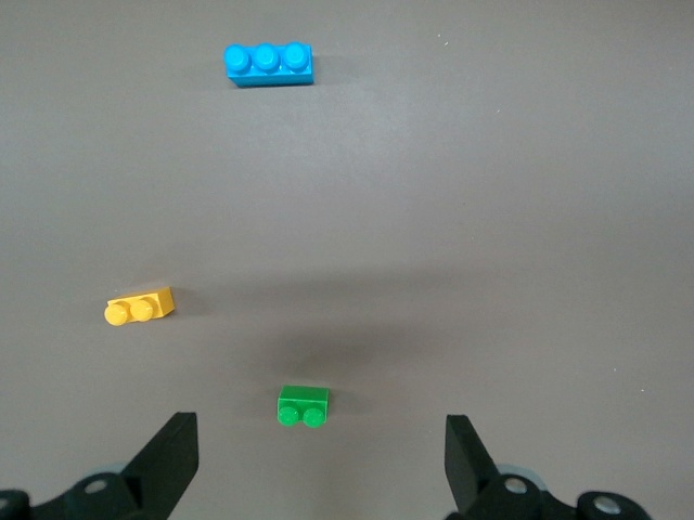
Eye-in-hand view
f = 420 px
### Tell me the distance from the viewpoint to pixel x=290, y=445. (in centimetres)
58.6 cm.

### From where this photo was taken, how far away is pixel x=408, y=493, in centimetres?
60.4 cm.

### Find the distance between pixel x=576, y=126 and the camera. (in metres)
0.517 m.

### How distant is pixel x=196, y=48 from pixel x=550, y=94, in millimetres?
428 mm.

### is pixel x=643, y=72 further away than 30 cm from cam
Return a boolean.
True

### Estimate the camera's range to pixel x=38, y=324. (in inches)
21.5 in.

